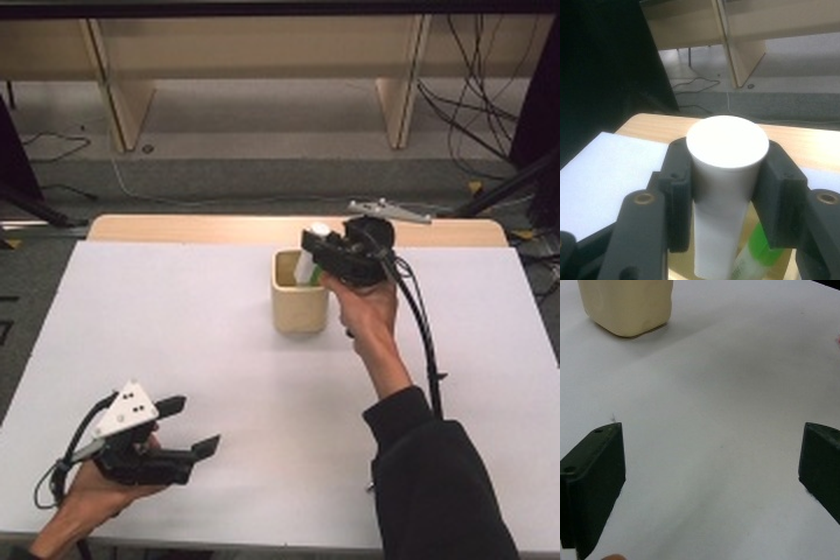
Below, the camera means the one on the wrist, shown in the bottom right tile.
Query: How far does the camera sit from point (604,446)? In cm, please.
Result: 7.9 centimetres
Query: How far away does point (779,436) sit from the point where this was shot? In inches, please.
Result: 8.3 inches
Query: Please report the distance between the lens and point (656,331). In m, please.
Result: 0.300 metres
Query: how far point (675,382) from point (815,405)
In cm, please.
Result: 13.6 centimetres
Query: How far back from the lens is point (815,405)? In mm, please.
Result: 245 millimetres
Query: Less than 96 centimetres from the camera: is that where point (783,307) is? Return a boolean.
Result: true
